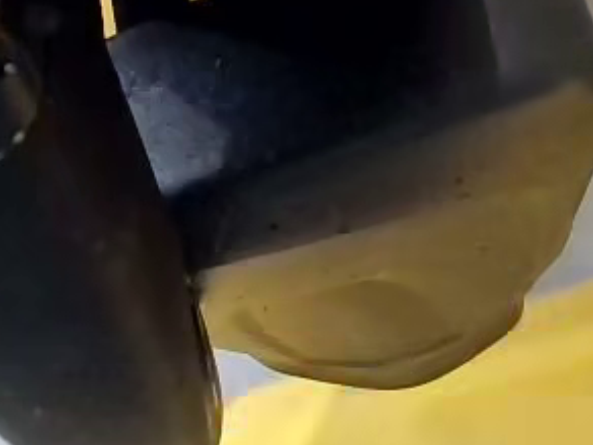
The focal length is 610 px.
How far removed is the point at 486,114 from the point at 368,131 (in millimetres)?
13

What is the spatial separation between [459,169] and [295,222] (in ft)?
0.066

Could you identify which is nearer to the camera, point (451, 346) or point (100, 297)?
point (100, 297)

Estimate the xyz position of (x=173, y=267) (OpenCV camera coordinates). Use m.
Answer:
(-0.014, 0.005, 0.068)

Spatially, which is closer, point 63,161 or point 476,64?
point 63,161

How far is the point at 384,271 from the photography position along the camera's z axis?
0.085 metres

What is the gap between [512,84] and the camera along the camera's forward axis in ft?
0.248

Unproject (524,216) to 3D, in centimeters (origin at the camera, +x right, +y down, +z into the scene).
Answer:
(2.9, -0.1, 8.6)

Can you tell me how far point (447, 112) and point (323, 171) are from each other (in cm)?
1.5

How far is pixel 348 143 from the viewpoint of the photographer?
0.073 m

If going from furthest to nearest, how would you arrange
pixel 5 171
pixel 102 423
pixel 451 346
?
pixel 451 346
pixel 102 423
pixel 5 171

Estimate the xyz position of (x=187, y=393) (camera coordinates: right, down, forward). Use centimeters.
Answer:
(-1.4, 2.1, 7.7)

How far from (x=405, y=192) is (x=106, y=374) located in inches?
1.60

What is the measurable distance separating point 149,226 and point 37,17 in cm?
2.4

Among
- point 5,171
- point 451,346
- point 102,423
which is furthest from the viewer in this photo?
point 451,346

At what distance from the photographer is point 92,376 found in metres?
0.067

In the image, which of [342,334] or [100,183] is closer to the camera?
[100,183]

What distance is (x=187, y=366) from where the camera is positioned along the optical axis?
75 millimetres

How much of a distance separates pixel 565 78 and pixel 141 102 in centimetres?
5.1

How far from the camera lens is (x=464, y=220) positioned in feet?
0.270

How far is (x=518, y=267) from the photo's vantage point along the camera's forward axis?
3.74 inches

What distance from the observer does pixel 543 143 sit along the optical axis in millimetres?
80

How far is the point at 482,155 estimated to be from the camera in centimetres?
7.7
